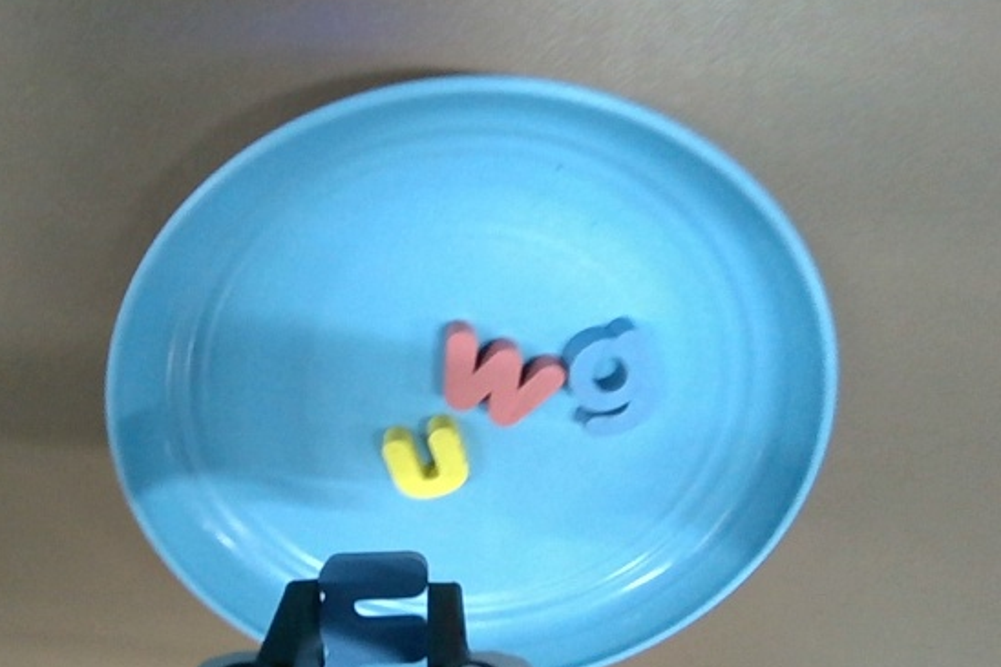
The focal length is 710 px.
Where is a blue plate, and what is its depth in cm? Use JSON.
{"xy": [234, 284], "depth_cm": 18.7}
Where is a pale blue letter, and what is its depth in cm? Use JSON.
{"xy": [375, 638], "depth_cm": 14.1}
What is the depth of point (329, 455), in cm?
21.6
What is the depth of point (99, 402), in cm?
21.5
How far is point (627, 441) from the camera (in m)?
0.213
